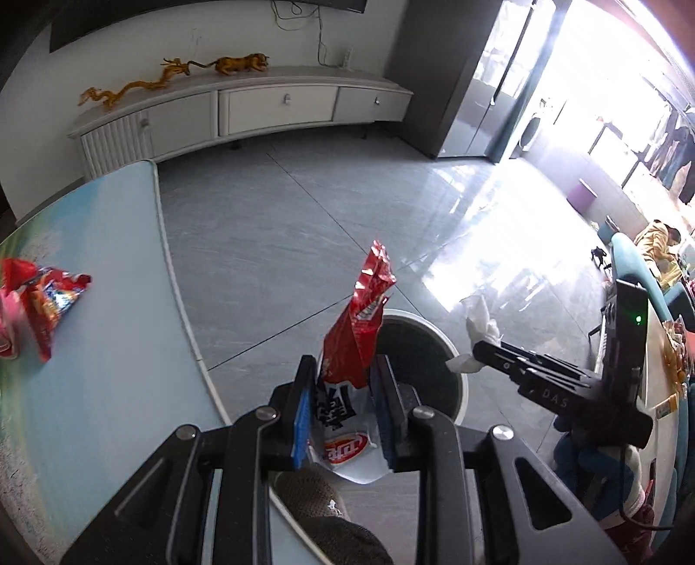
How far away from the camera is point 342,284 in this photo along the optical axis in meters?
0.79

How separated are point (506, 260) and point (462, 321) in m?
0.54

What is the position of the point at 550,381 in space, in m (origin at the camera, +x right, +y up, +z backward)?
(0.132, -0.057, -0.126)

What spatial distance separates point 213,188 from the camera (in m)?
0.93

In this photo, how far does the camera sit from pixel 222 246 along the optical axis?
0.78 metres

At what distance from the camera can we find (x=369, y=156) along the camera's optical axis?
52.52 inches

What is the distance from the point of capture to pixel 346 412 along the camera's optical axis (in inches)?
3.87

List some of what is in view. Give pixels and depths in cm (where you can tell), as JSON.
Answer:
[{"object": "red wrapper", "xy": [48, 300]}, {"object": "tissue", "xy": [478, 330], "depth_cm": 21.8}, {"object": "table", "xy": [109, 348]}, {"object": "white TV cabinet", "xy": [261, 109], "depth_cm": 93.5}, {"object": "white trash bin", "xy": [452, 348], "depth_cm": 42.8}]

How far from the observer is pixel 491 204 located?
139.4 centimetres

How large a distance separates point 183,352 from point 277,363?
48.8 cm

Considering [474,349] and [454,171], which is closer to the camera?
[474,349]

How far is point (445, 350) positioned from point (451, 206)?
1.03 meters

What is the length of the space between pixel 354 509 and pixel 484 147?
239.4 centimetres

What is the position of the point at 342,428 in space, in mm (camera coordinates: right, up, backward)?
(0, -54, -96)

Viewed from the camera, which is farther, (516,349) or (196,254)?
(196,254)

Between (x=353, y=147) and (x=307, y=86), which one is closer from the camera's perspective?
(x=307, y=86)

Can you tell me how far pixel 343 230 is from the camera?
36.70 inches

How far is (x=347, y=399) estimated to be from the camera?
99 mm
